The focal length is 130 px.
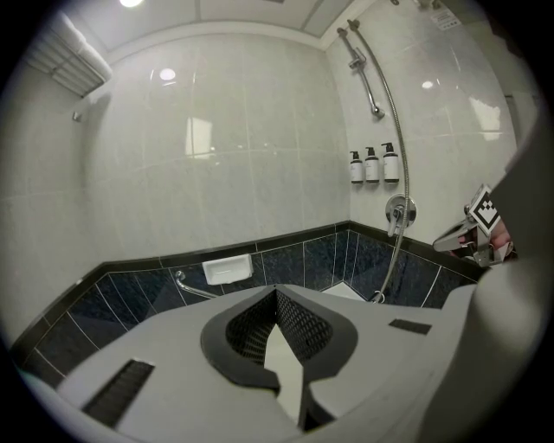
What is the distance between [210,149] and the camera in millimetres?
467

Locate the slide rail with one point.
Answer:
(368, 85)

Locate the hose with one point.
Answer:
(400, 146)

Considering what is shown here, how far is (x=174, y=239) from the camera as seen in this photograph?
0.494 meters

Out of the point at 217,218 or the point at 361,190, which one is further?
the point at 361,190

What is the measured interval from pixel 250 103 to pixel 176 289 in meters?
0.967

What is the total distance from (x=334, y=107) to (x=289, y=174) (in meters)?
0.515

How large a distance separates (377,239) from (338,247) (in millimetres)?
253

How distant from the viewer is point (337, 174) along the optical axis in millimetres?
662

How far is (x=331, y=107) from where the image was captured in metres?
0.573

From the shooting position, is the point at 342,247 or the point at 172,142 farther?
the point at 342,247

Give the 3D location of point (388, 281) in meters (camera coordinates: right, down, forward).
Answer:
(0.593, 0.326, 0.512)

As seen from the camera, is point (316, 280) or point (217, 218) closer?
point (217, 218)

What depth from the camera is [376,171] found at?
47.5cm

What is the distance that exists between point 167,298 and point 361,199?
1.198 metres

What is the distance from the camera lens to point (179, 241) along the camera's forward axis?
19.81 inches

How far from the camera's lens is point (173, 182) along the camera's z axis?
450 mm

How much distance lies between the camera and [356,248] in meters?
0.728

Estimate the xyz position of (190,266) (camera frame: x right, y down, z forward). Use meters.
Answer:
(-0.389, 0.226, 0.535)
